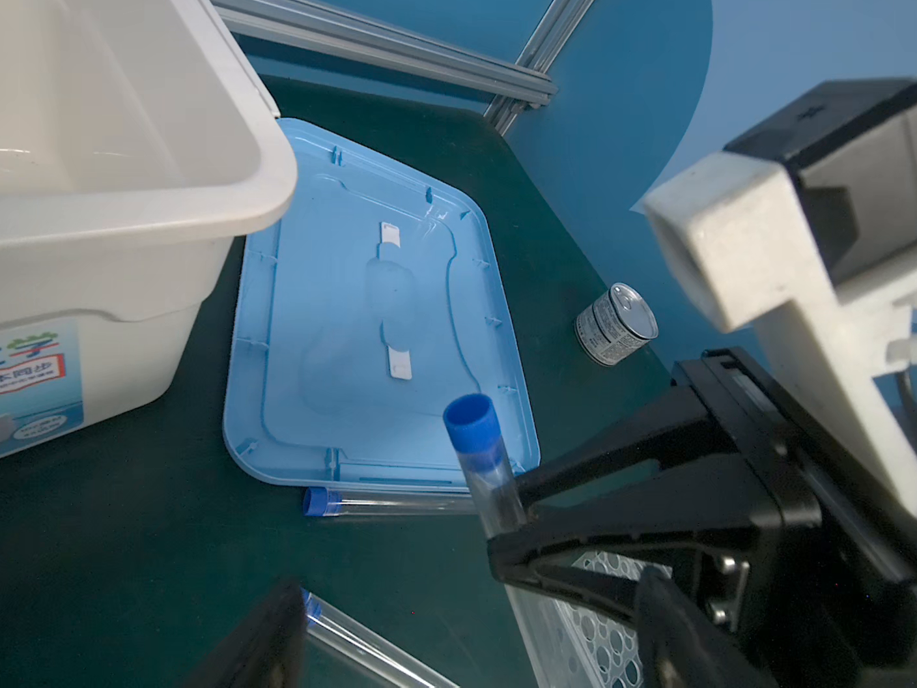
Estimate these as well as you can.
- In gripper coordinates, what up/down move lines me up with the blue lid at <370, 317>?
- The up/down offset of the blue lid at <370, 317> from the tool axis, in the gripper's own frame, is 59 mm down.
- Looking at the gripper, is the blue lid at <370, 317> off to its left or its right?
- Left!
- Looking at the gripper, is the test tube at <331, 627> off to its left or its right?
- Left!
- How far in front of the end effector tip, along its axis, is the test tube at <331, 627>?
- It's 91 mm.
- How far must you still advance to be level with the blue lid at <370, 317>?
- The blue lid at <370, 317> is 270 mm ahead.
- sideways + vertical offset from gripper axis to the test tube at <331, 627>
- Move the gripper 73 mm to the left and 153 mm down.
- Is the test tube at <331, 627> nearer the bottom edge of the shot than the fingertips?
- Yes.
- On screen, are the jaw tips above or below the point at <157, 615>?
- The jaw tips appear above the point at <157, 615> in the frame.
